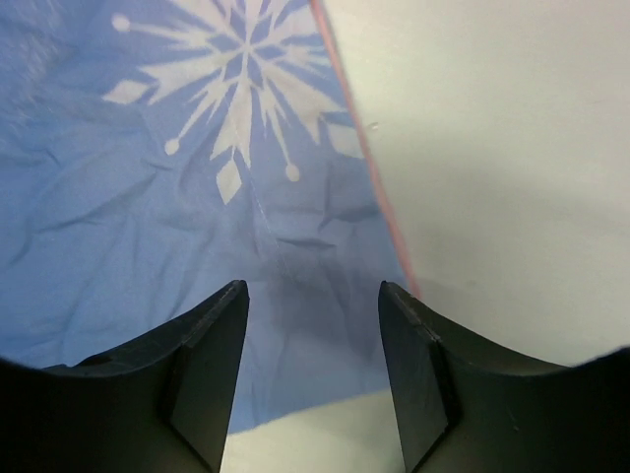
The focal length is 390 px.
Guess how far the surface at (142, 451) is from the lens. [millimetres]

66 millimetres

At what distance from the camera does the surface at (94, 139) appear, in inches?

7.0 inches

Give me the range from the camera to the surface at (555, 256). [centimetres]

17.4 centimetres

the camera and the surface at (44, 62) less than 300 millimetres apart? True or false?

true

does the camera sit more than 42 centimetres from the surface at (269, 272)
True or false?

false

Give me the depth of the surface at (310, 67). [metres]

0.168 metres

